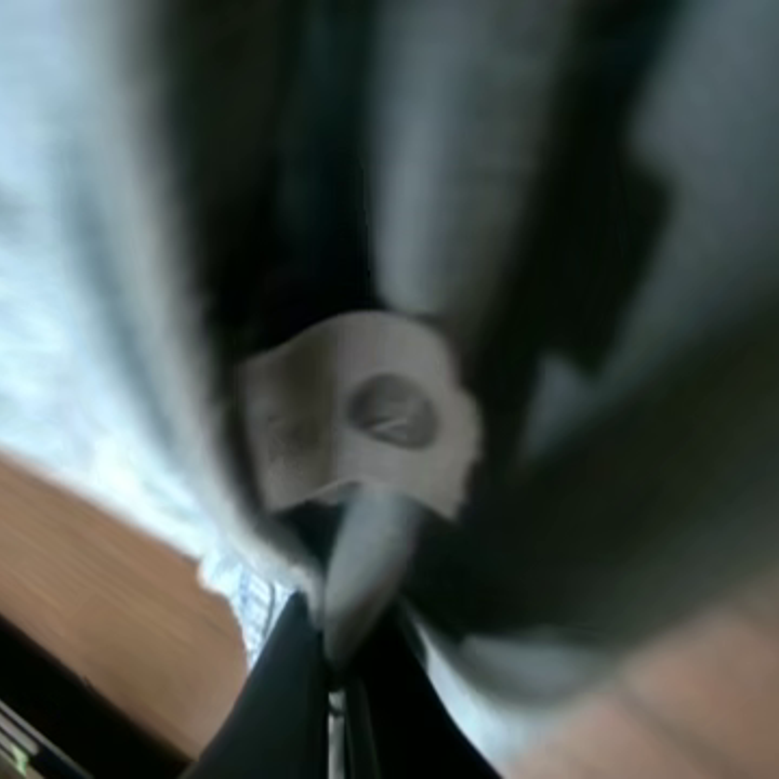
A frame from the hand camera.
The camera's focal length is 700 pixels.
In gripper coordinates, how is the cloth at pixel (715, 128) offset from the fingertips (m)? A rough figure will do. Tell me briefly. 0.04m to the right, 0.07m up and 0.00m forward from the fingertips.
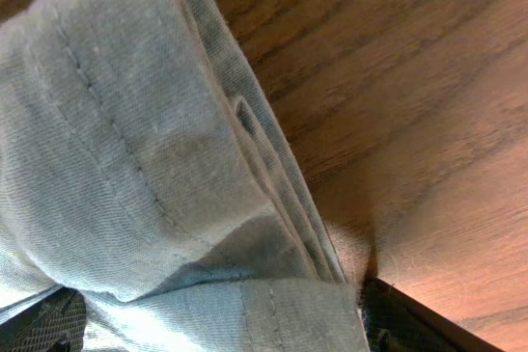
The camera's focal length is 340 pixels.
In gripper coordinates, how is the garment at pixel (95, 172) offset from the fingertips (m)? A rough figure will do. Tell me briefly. 0.03m to the left, 0.04m up and 0.01m back from the fingertips.
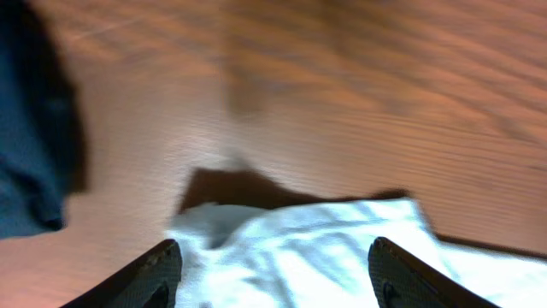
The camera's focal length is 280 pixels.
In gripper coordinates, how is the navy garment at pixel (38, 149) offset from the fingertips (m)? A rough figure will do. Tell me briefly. 0.12m to the left, 0.01m up and 0.06m forward from the fingertips.
